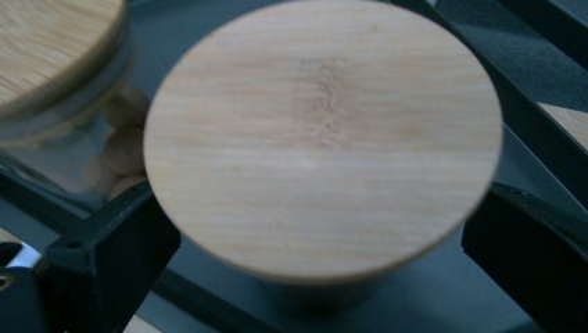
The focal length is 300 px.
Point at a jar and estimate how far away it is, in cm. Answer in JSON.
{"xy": [65, 52], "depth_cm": 7.4}
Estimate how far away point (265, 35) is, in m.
0.071
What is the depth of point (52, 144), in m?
0.084
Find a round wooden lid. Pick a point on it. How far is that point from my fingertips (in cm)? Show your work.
Where the fingertips would meet: at (317, 189), depth ~ 11.2 cm
Round wooden lid: at (323, 136), depth ~ 5.4 cm
Ahead = object depth - fingertip depth = 5.4 - 11.2 = -5.8 cm
Right of the fingertips ~ -0.3 cm
Down from the fingertips ~ -1.4 cm
Total distance = sqrt(ahead**2 + right**2 + down**2) = sqrt((-5.8)**2 + (-0.3)**2 + (-1.4)**2) = 6.0 cm
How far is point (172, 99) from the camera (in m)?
0.063
